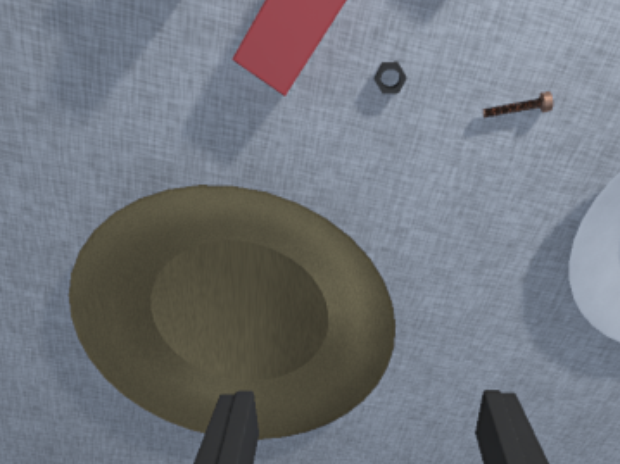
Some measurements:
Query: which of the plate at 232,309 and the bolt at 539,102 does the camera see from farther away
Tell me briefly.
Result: Probably the plate.
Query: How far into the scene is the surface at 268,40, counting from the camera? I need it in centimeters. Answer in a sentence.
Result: The depth is 25.3 cm.
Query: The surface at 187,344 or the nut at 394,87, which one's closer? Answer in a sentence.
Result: It's the nut at 394,87.
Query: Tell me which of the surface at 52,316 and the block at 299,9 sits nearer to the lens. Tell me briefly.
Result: Closer: the block at 299,9
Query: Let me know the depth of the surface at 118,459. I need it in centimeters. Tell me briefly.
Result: Approximately 47.2 cm.
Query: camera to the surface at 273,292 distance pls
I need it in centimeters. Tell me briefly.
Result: Somewhere near 35.8 cm.
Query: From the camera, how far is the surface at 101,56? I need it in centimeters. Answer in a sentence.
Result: The camera is 29.3 cm from the surface at 101,56.
